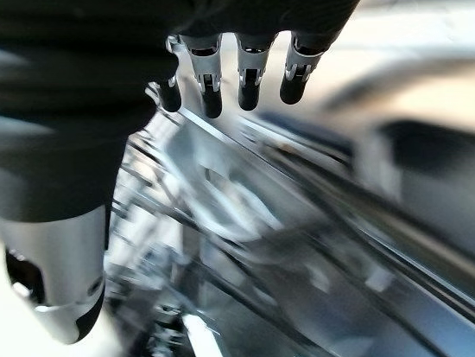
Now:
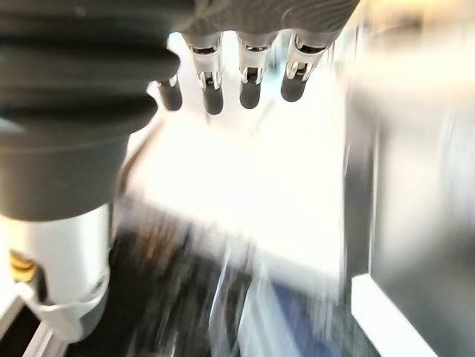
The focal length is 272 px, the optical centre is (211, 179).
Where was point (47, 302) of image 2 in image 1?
on the gripper
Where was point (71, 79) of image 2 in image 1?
on the gripper
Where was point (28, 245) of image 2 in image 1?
on the gripper
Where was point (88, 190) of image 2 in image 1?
on the gripper
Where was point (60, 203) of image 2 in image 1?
on the gripper
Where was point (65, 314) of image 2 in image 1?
on the gripper
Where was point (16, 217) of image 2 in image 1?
on the gripper
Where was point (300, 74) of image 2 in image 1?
on the gripper
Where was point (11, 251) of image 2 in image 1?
on the gripper
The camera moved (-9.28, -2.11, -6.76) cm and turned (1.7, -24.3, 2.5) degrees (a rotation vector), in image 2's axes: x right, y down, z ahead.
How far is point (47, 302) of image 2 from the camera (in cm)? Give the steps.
In image 1: it moves with the camera, so can't triangulate
Estimated depth: about 9.2 cm
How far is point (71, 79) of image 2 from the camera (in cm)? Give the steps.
In image 1: it moves with the camera, so can't triangulate
Estimated depth: about 4.9 cm
